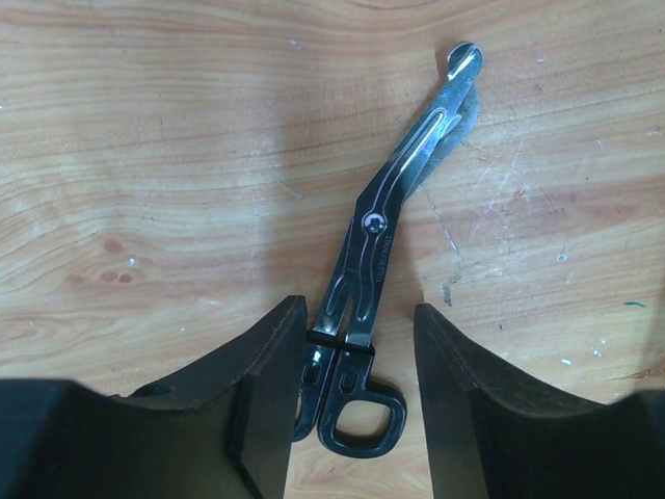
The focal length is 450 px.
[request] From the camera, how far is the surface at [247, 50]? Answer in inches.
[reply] Looks like 5.0 in.
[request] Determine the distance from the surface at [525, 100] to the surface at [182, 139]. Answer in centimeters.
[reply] Just about 10.1 cm.
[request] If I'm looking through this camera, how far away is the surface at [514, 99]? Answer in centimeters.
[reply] Roughly 12.6 cm from the viewpoint.
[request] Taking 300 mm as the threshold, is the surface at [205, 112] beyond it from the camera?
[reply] nope
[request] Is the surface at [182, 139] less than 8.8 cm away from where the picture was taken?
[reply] nope
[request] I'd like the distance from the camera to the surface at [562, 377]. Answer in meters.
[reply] About 0.156 m.
